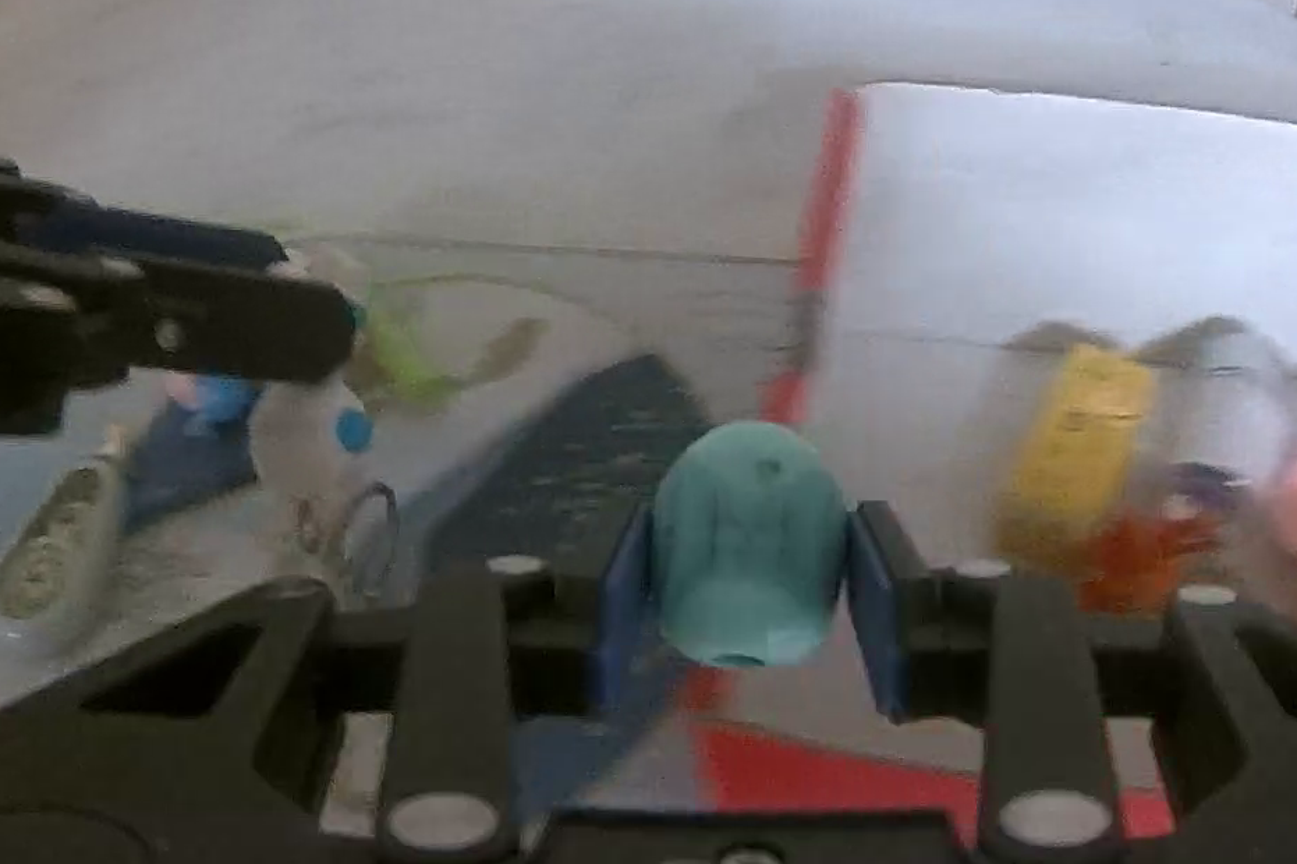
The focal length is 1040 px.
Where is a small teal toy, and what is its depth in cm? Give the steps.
Pixel: (748, 514)
Edge pixels: (749, 422), (749, 665)
Size in pixels = 665 - 422 = 243 px
Actual size ≈ 3.3 cm
Depth = focal length × actual size / size in pixels = 1040 × 3.3 / 243 = 14.1 cm
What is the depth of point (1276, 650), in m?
0.079
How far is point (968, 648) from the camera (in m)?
0.098
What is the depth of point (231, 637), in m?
0.081
